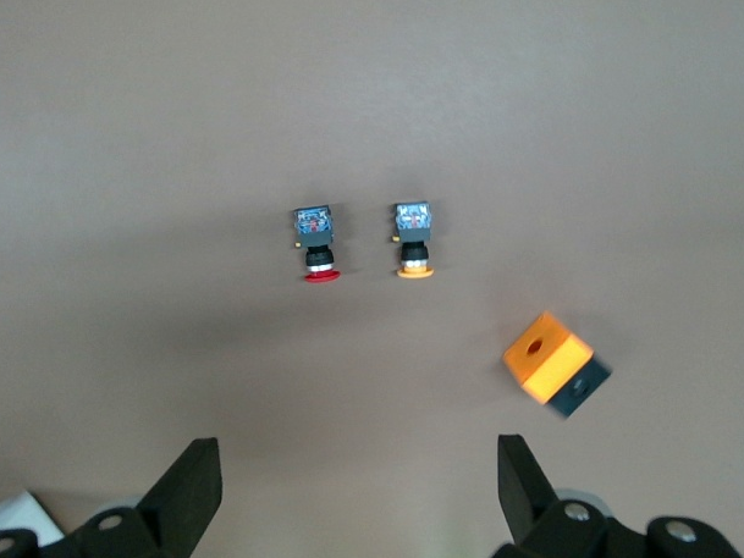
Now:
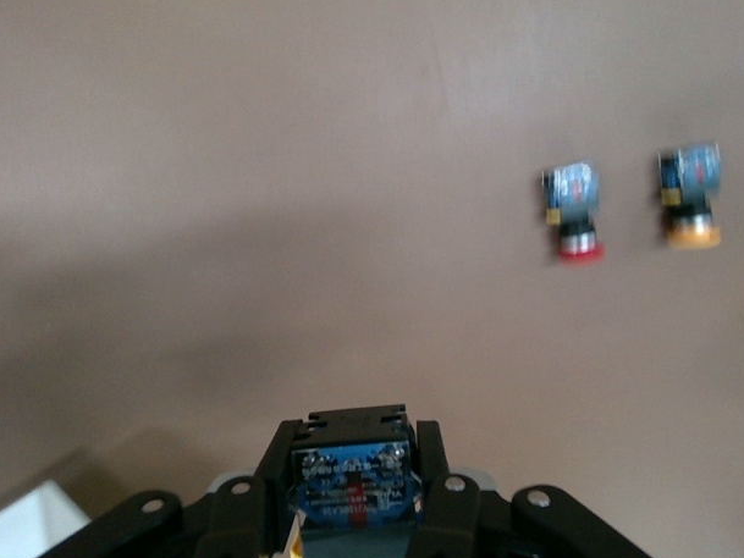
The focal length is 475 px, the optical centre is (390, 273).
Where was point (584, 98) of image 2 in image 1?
[332, 154]
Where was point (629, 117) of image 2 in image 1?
[370, 173]
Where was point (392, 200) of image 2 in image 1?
[176, 218]
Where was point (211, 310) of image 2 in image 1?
[28, 289]
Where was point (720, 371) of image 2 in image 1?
[451, 384]
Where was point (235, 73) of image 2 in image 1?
[48, 106]
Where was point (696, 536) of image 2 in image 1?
[436, 516]
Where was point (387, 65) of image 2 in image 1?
[172, 112]
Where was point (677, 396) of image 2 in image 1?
[416, 400]
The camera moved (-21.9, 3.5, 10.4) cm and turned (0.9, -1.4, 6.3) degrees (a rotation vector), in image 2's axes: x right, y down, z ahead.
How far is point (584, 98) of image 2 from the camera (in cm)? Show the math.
Same point in image 1: (332, 154)
Lens distortion: small
Without the rotation = (332, 154) rotated by (-0.9, 1.4, -6.3) degrees = (332, 169)
Shift in x = 332 - 584 = -252 px
Pixels from centre = 332 - 390 = -58 px
Depth = (focal length × move right - pixels from centre × move ahead) / shift = (475 × (-21.9) - (-58) × 10.4) / (-252) = (-10402.5 - (-603.2)) / (-252) = -9799.3 / (-252) = 38.9 cm
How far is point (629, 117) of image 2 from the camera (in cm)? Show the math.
Same point in image 1: (370, 173)
Lens distortion: small
Without the rotation = (370, 173) rotated by (-0.9, 1.4, -6.3) degrees = (371, 183)
Shift in x = 371 - 629 = -258 px
Pixels from centre = 371 - 390 = -19 px
Depth = (focal length × move right - pixels from centre × move ahead) / shift = (475 × (-21.9) - (-19) × 10.4) / (-258) = (-10402.5 - (-197.6)) / (-258) = -10204.9 / (-258) = 39.6 cm
